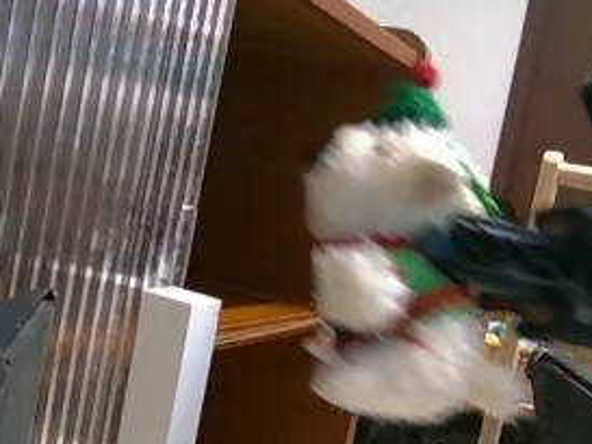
Seen from the camera, the spot at pixel x=22, y=76 lies at a depth of 0.22 metres.
From where the picture was taken, the spot at pixel x=46, y=306 is about 0.11 metres away.
The spot at pixel x=98, y=59 appears at a camera distance of 0.24 metres.
Looking at the spot at pixel x=204, y=37 and the spot at pixel x=280, y=22, the one further back is the spot at pixel x=280, y=22.
